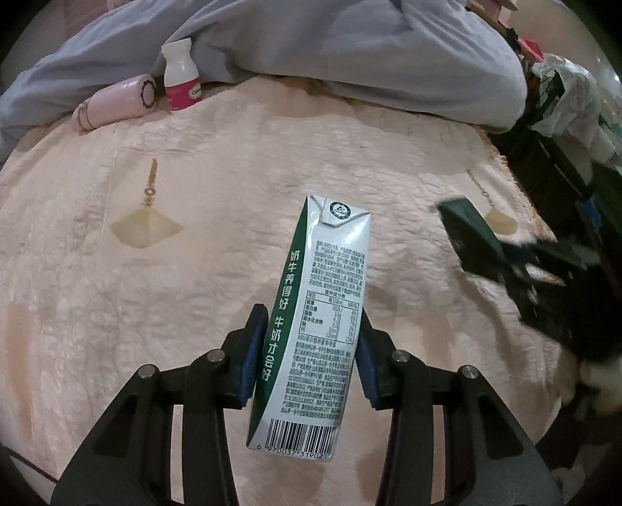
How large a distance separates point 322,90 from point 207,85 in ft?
0.549

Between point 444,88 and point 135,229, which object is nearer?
point 135,229

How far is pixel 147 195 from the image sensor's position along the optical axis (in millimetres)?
189

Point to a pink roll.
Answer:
(117, 103)

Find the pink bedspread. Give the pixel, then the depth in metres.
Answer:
[194, 292], 0.157 metres

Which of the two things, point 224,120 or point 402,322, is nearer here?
point 402,322

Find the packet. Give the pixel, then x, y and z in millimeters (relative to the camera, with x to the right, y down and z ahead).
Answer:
(470, 241), at (115, -8, 141)

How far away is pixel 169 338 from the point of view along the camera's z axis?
0.137 metres

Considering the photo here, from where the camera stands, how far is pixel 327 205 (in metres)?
0.112

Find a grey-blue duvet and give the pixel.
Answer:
[350,51]

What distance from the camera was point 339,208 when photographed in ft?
0.370

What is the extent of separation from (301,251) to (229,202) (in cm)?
12.4

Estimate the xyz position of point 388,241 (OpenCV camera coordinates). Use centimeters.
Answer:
(6.9, -1.0, 19.8)

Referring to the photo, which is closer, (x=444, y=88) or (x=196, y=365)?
(x=196, y=365)

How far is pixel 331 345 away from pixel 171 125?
0.276 m

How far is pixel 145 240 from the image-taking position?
17.0cm

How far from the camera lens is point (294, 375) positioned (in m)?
0.079

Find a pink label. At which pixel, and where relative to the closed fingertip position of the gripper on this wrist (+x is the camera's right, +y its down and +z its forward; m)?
(180, 97), offset (-0.164, -0.236, 0.097)

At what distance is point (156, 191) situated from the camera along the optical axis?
193 mm

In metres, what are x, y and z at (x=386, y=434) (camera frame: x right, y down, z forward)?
(0.053, 0.122, 0.121)

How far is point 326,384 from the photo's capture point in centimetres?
8.0

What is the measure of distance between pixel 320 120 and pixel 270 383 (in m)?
0.278
